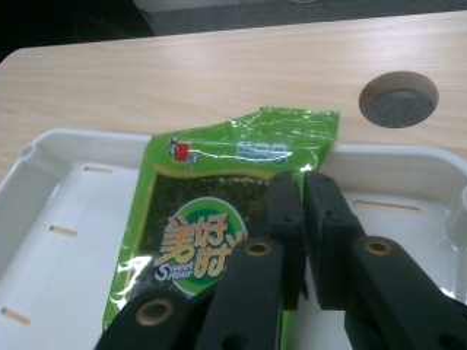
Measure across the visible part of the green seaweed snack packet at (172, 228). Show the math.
Actual size ≈ 14.3 cm
Edge pixels: (105, 313), (270, 108)
Size in the image = √((270 - 105)² + (313 - 108)²) = 263 px
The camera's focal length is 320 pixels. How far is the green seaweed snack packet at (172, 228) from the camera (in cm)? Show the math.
Distance from the camera = focal length · actual size / size in the image = 320 · 14.3 / 263 = 17.4 cm
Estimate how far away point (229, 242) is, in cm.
15.9
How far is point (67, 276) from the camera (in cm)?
22.3
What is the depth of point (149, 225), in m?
0.179
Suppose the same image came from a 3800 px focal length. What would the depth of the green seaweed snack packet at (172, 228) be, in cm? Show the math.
Distance from the camera = focal length · actual size / size in the image = 3800 · 14.3 / 263 = 206.6 cm
